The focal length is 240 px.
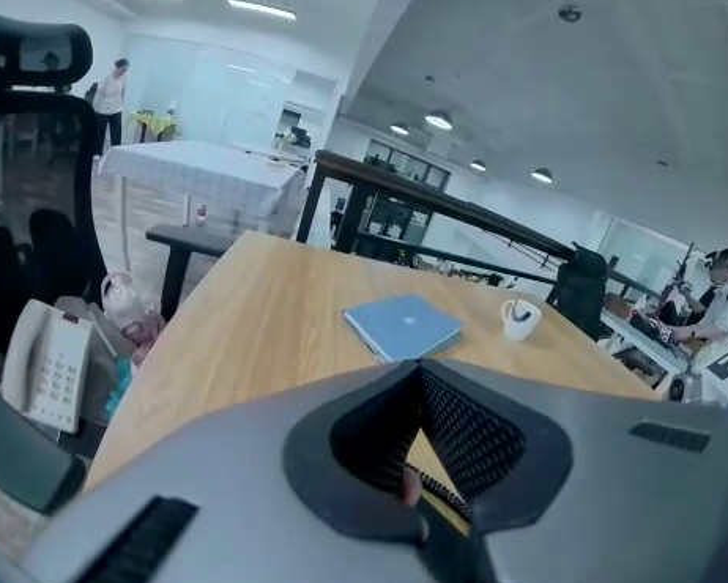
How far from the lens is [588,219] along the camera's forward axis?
365.2 centimetres

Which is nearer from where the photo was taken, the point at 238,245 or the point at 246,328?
the point at 246,328

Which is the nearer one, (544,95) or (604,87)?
(604,87)

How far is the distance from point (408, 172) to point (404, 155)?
0.488 metres

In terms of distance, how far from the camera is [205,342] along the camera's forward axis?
0.307 m

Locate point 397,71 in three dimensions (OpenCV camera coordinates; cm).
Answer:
(46.4, -415.2, 333.2)

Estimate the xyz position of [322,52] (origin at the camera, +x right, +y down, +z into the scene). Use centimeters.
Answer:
(-97.4, -412.4, 299.4)

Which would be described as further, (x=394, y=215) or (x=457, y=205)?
(x=394, y=215)

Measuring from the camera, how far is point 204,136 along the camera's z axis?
3.366 meters

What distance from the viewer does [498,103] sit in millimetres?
3055

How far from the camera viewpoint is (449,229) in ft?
20.607

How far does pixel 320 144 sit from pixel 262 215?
399.8 cm

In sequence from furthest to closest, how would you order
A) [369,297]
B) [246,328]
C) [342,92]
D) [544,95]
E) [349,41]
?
[342,92], [349,41], [544,95], [369,297], [246,328]

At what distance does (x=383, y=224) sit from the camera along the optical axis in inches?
267.76

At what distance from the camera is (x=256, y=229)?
3.887ft

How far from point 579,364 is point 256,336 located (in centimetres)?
76.3

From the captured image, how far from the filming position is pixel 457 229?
607.5cm

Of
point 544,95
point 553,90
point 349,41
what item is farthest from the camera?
point 349,41

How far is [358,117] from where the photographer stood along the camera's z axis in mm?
5091

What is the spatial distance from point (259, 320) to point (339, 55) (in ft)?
16.404

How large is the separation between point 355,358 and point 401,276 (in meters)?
0.363

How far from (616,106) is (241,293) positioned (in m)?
4.558

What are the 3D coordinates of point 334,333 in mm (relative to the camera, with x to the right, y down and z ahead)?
(-49, 70, 406)
